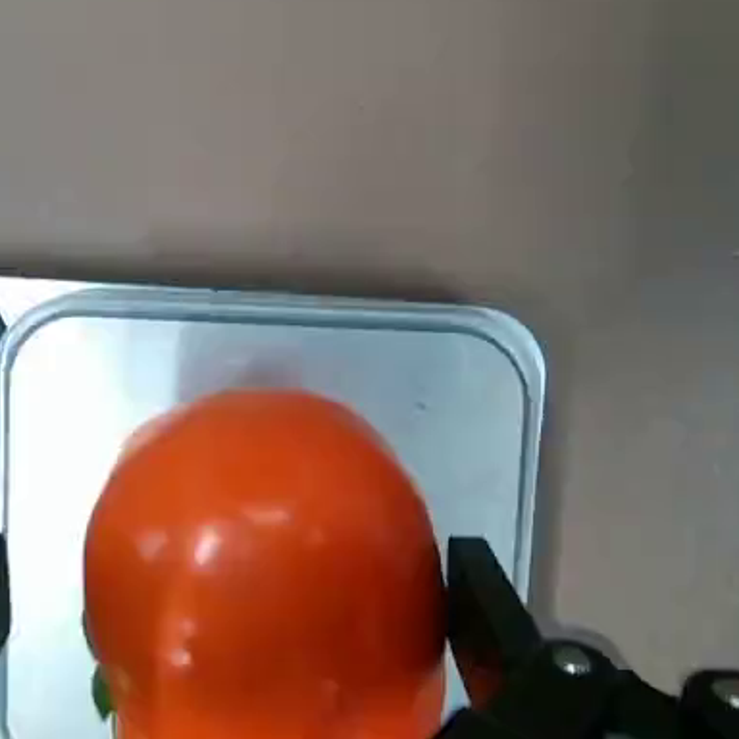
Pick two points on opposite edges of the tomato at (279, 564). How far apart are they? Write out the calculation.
Real size ≈ 6.5 cm
Edge pixels: (85, 564), (439, 564)
Apparent size = 439 − 85 = 354 px
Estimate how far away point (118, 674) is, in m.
0.13
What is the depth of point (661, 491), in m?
0.23
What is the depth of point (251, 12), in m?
0.23
